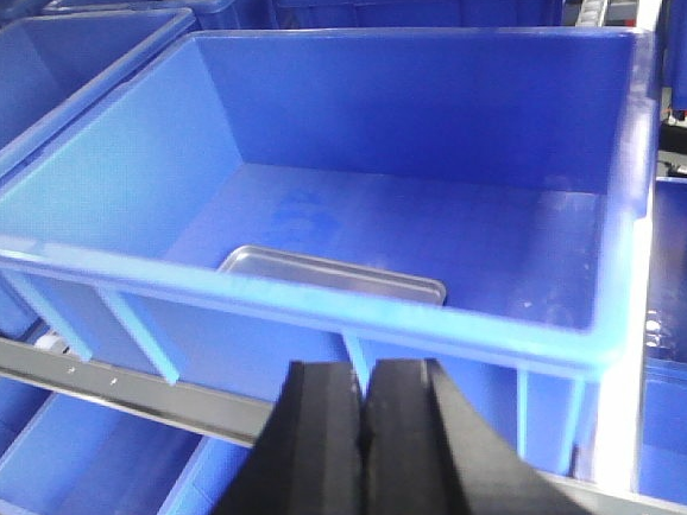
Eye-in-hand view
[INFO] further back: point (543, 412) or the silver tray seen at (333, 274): silver tray seen at (333, 274)
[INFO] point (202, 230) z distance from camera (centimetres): 65
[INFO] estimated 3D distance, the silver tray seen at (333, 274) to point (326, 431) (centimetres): 46
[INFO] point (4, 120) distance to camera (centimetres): 87
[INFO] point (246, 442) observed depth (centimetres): 49
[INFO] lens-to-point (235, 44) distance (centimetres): 61
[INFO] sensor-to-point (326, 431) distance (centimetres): 9
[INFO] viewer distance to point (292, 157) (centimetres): 70
